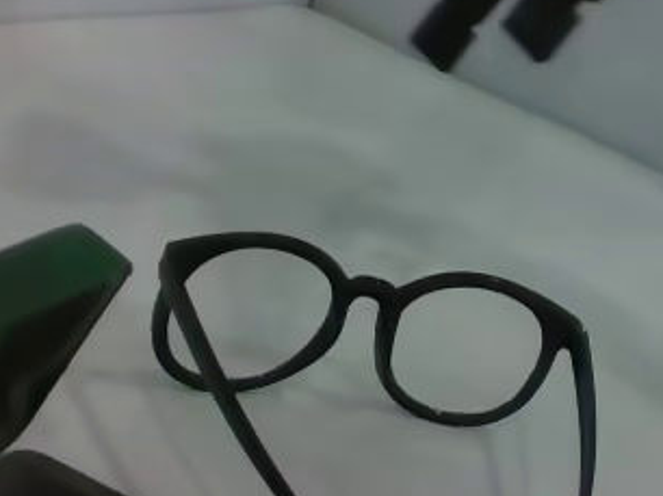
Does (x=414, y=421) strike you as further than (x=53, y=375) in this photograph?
Yes

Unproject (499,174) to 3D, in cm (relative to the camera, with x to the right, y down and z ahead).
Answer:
(9.6, -4.2, 75.1)

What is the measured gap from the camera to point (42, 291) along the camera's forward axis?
0.273 meters

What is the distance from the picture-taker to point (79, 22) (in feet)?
2.408

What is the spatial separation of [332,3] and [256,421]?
61.0cm

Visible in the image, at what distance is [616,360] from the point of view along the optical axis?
0.550 m

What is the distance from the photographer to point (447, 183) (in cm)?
70.4

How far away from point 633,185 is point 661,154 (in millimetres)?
68

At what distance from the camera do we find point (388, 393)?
1.458 ft

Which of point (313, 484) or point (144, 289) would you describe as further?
point (144, 289)

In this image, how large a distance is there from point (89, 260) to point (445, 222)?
36.9cm

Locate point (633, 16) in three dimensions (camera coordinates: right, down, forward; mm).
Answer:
(200, -154, 877)

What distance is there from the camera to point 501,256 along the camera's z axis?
0.624m

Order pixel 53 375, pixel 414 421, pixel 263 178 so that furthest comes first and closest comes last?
1. pixel 263 178
2. pixel 414 421
3. pixel 53 375

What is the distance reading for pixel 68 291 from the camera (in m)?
0.279

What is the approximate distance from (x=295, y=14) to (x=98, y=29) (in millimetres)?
232

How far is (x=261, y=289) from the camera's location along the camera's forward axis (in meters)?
0.501

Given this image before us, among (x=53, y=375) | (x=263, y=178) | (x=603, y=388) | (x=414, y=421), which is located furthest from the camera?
(x=263, y=178)

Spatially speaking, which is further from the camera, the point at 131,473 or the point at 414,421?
the point at 414,421

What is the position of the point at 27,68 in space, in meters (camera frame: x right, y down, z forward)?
(-0.144, -0.085, 0.638)

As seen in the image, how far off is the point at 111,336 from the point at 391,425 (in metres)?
0.096

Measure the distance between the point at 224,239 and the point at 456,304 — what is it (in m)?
0.186

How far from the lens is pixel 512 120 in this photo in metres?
0.881
